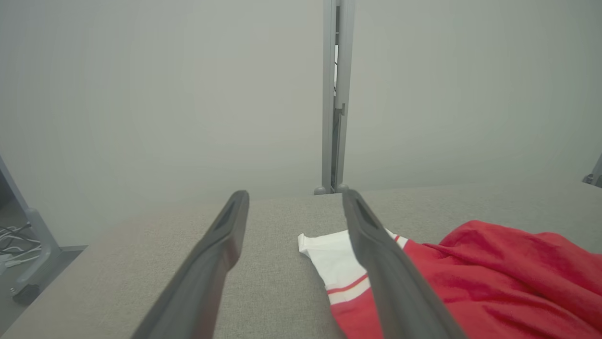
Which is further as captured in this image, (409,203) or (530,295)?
(409,203)

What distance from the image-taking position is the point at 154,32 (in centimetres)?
57.4

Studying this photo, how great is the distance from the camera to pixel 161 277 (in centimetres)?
29.2

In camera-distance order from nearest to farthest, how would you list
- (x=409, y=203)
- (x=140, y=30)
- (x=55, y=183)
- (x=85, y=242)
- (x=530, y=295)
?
1. (x=530, y=295)
2. (x=409, y=203)
3. (x=140, y=30)
4. (x=55, y=183)
5. (x=85, y=242)

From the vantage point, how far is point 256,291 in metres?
0.265

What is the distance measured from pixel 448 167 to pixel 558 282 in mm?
661

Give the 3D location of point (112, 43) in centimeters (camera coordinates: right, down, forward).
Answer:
(-46.8, -31.4, 57.2)

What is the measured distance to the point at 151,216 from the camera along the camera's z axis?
449 mm

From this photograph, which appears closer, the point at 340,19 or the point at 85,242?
the point at 340,19

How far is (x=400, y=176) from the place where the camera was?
31.75 inches

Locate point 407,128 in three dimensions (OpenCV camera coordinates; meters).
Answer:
(0.331, -0.127, 0.736)

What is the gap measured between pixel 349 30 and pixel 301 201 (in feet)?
1.530

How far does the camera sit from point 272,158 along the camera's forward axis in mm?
733

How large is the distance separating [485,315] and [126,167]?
870 mm

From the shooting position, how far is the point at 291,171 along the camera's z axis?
0.758 metres

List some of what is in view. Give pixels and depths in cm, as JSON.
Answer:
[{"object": "garment", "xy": [472, 275], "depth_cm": 23.1}]

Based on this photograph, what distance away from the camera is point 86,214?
0.755 metres

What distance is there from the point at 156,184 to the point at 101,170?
0.164 m
